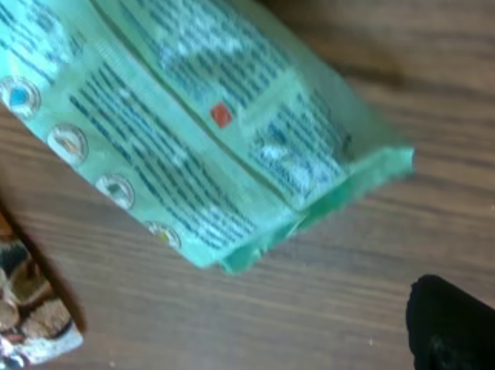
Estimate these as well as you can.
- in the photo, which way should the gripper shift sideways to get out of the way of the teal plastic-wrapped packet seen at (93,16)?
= right
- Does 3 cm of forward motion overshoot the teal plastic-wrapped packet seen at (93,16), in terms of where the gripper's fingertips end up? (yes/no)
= No.
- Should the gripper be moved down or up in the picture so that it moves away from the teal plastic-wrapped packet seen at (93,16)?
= down
